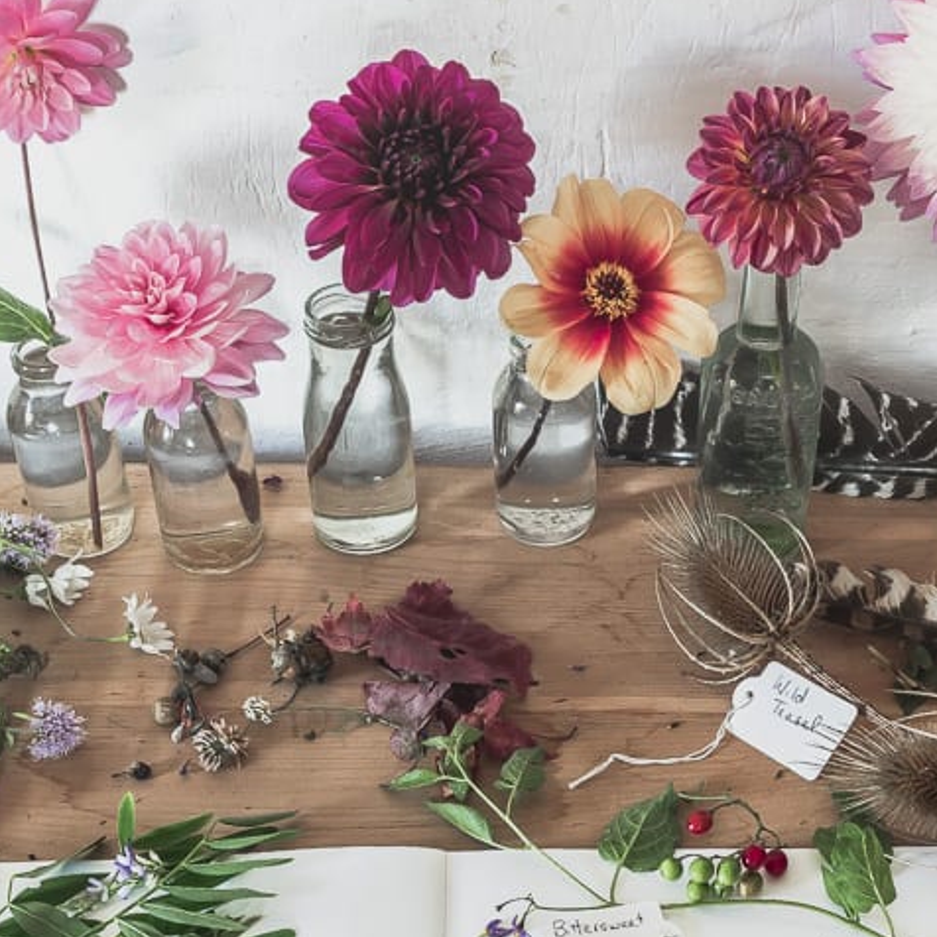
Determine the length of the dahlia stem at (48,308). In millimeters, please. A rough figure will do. ~180 millimetres
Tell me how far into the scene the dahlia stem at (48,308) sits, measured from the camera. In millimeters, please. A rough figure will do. ~1006 millimetres
